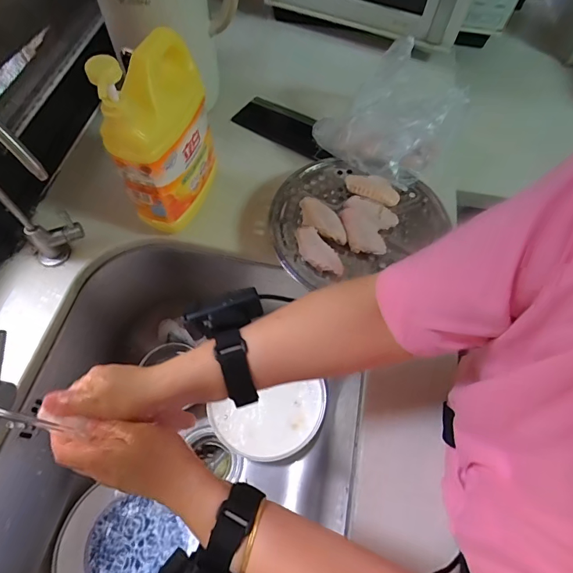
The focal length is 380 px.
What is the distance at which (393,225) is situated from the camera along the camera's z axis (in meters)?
0.535

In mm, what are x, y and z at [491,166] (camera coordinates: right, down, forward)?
(430, -252, 807)

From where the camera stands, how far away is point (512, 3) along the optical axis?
781mm

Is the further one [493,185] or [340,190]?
[493,185]

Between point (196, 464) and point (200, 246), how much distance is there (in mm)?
325

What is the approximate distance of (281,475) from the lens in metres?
0.638

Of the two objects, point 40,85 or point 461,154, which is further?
point 461,154

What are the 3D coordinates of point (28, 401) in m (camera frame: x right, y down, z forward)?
(-0.324, 0.144, 0.484)

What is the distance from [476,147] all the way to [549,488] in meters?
0.682

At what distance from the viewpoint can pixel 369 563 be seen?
0.955 feet

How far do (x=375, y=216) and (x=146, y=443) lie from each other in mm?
393

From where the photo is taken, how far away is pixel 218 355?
328 millimetres

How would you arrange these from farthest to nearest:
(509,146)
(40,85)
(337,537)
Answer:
(509,146) → (40,85) → (337,537)

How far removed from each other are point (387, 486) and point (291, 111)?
0.616 metres

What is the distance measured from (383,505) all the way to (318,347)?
0.712 feet

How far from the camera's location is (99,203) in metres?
0.730

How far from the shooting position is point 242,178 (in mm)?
616

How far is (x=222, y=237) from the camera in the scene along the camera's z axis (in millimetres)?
560

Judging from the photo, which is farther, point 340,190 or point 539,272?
point 340,190

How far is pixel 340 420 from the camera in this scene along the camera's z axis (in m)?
0.566

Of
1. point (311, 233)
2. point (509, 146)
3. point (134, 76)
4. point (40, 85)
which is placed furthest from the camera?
point (509, 146)

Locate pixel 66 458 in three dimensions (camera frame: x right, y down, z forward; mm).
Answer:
(-179, 140, 314)

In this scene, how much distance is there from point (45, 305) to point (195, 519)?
37.2 centimetres
